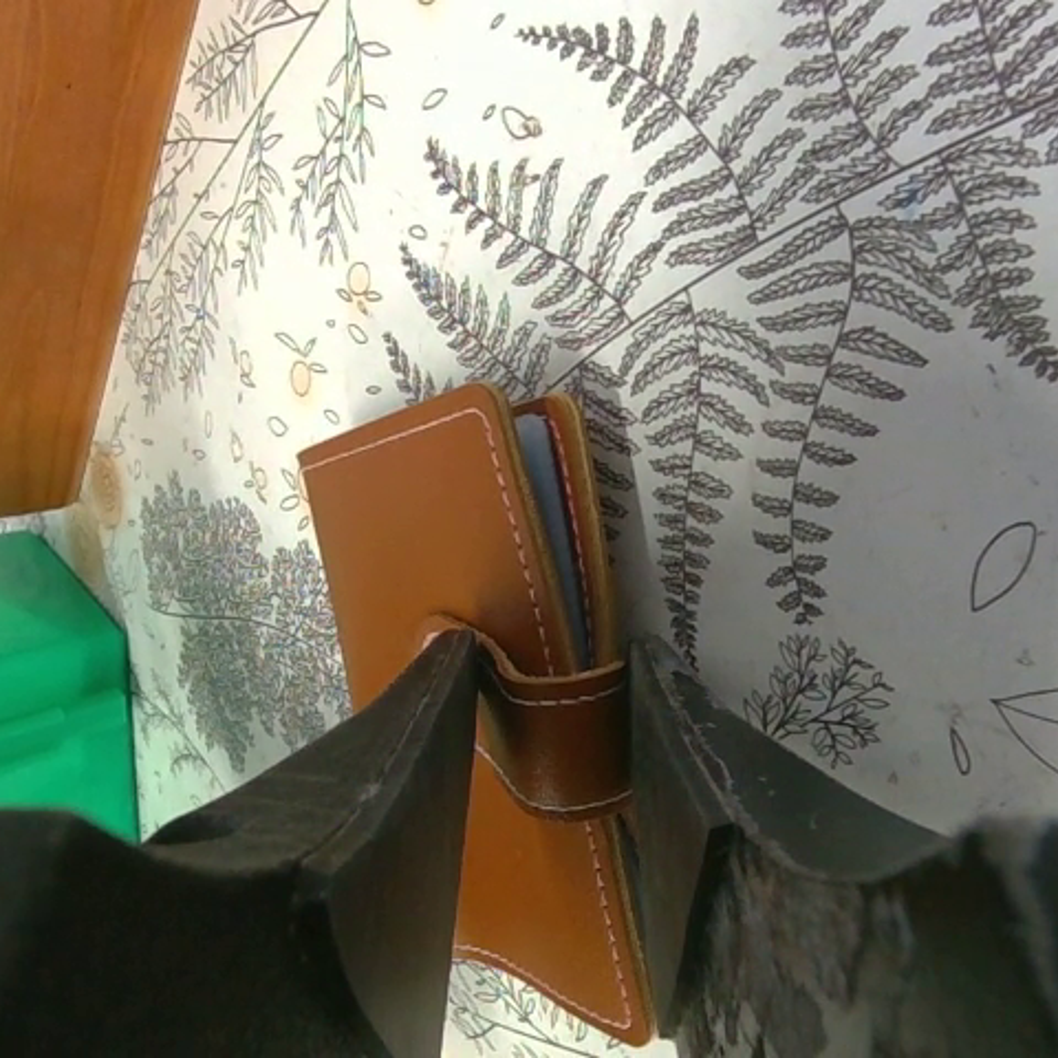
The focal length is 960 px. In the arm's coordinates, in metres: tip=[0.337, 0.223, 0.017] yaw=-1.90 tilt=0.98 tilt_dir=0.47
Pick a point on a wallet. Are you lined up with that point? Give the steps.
Wallet: at (452, 501)
Going straight down, the gripper lands at: (550, 657)
Offset right in the picture ≈ -0.017 m
Offset up in the picture ≈ 0.023 m
Picture right, in the arm's axes = (cos(yaw), sin(yaw)) = (cos(-1.90), sin(-1.90)) = (-0.323, -0.946)
Picture up, in the arm's axes = (-sin(yaw), cos(yaw)) = (0.946, -0.323)
Move = offset right × picture right + offset up × picture up = -0.017 × (-0.323, -0.946) + 0.023 × (0.946, -0.323) = (0.027, 0.009) m
New position = tip + move = (0.337, 0.223) + (0.027, 0.009) = (0.364, 0.232) m
Length of the move = √(0.027² + 0.009²) = 0.028 m
Lined up (within 0.02 m)? 0.028 ≥ 0.02, so no
